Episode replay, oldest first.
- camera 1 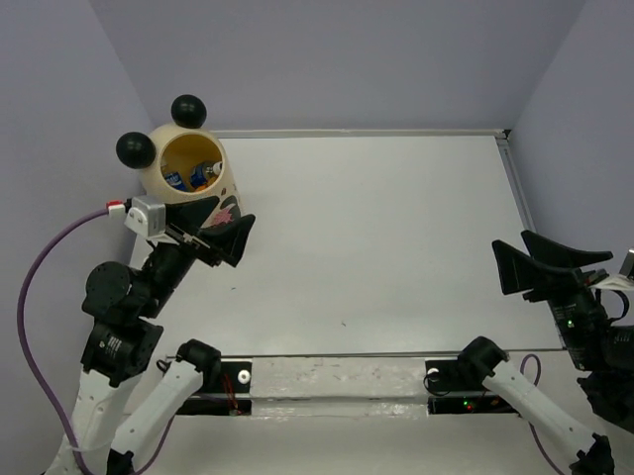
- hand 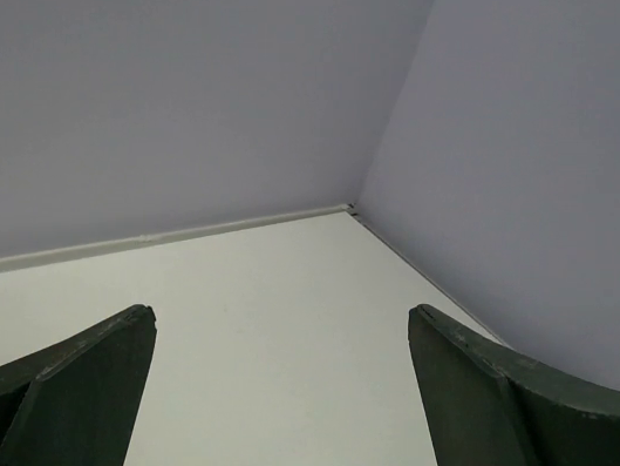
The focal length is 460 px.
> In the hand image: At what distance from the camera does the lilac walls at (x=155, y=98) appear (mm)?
709
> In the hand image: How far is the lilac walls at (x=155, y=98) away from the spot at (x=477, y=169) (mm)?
617
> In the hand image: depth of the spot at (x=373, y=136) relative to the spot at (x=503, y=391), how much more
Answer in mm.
1016
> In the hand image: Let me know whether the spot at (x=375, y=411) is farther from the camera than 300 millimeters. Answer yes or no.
Yes
